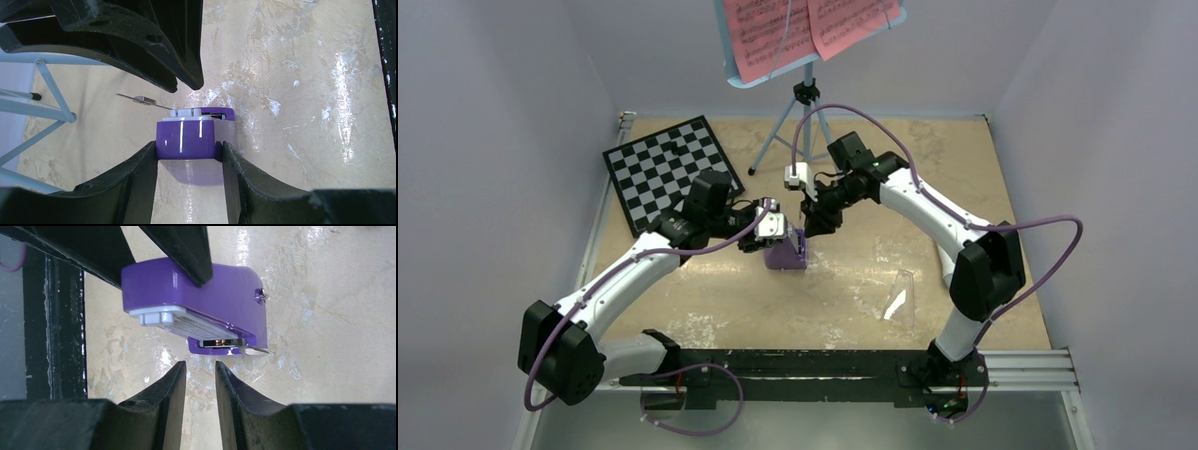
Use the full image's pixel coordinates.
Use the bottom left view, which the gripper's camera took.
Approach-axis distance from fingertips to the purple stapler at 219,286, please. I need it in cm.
4.1cm

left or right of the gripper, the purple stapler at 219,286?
Right

